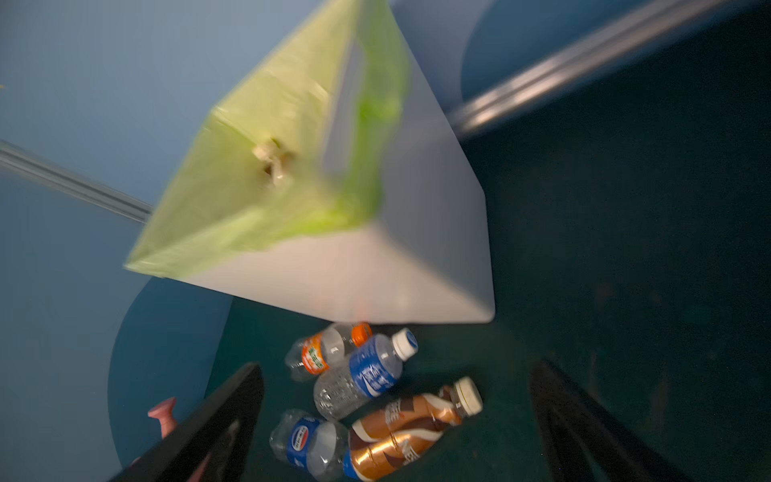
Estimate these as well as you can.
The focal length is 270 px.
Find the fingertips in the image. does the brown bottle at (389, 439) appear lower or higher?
lower

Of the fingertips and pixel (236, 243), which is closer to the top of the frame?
pixel (236, 243)

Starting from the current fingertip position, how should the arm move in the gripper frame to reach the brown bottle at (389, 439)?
0.2 in right, 10.0 in down, 4.3 in forward

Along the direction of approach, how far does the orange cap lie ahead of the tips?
9.3 in

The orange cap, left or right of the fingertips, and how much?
1.3 in left

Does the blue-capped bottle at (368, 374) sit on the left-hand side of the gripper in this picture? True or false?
true

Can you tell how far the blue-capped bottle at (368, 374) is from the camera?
13.9 in

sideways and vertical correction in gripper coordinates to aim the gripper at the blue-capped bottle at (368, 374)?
0.8 in left, 9.3 in down

